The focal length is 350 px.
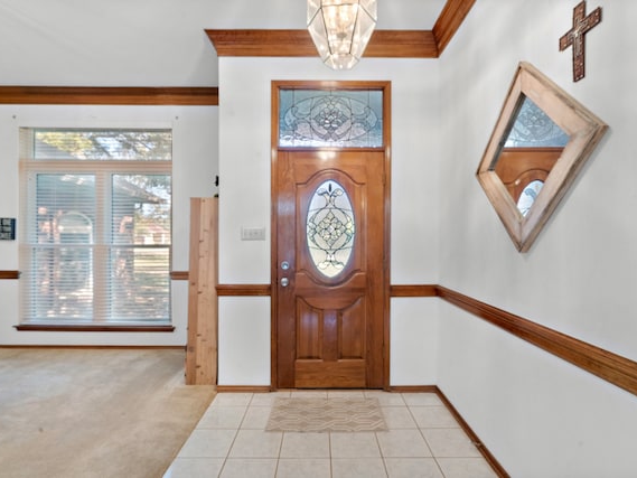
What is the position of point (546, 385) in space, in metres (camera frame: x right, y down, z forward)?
(1.01, 0.65, 1.55)

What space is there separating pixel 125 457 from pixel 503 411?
7.37 ft

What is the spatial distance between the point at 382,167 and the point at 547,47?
1.56m

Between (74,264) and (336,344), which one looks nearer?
(336,344)

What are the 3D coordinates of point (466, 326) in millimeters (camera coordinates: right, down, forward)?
(1017, 601, 2422)

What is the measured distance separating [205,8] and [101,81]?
1986 mm

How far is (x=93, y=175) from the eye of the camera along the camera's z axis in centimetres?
413

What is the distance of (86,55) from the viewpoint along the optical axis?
3.35 meters

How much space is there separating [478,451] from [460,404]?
351mm

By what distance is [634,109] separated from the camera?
1.11m

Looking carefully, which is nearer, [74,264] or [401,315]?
[401,315]

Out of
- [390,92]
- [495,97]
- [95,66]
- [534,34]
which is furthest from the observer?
[95,66]

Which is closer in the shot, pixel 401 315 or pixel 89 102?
pixel 401 315

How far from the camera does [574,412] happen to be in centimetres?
138

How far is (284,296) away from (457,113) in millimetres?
1977

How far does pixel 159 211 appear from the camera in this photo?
416 cm

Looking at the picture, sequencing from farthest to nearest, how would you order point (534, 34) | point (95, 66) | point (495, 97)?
point (95, 66) → point (495, 97) → point (534, 34)

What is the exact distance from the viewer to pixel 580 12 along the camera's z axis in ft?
4.43

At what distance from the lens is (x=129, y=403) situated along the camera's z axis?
9.43ft

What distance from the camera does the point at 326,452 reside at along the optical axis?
2.19m

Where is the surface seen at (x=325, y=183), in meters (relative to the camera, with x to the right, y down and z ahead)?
(0.06, -0.48, 3.04)

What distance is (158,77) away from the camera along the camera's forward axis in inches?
150

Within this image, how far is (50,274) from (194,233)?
2.25 m
